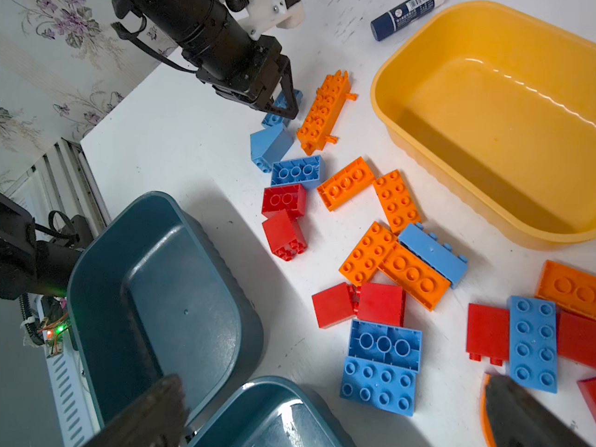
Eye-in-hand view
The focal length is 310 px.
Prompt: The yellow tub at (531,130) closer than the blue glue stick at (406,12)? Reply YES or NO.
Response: YES

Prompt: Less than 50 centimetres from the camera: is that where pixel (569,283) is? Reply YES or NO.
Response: YES

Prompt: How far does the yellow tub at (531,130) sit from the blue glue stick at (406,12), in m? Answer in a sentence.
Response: The distance separating the blue glue stick at (406,12) and the yellow tub at (531,130) is roughly 0.219 metres.

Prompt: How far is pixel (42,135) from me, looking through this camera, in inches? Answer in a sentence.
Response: The camera sees pixel (42,135) at a depth of 25.6 inches.

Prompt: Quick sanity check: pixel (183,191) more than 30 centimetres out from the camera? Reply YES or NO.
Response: YES

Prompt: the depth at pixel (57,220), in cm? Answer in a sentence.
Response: From the viewpoint of this photo, pixel (57,220) is 57.1 centimetres away.

